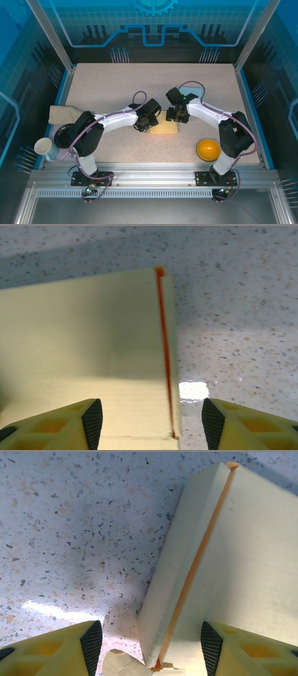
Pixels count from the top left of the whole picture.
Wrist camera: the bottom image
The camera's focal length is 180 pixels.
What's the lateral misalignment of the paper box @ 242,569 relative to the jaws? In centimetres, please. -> right 4.7 centimetres
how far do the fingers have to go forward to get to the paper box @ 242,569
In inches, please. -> about 0.6 inches
